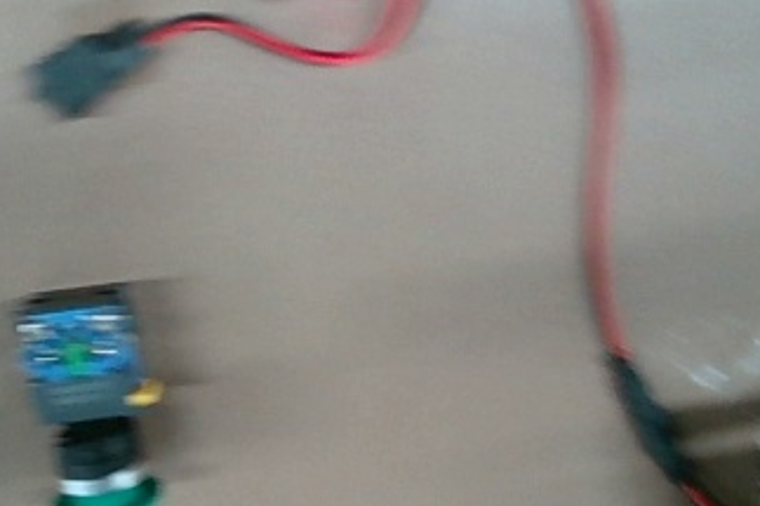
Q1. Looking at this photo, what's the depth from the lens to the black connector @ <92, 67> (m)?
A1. roughly 0.287 metres

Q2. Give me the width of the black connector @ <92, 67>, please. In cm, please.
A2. roughly 1.9 centimetres

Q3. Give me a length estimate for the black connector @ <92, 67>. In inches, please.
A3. roughly 1.5 inches

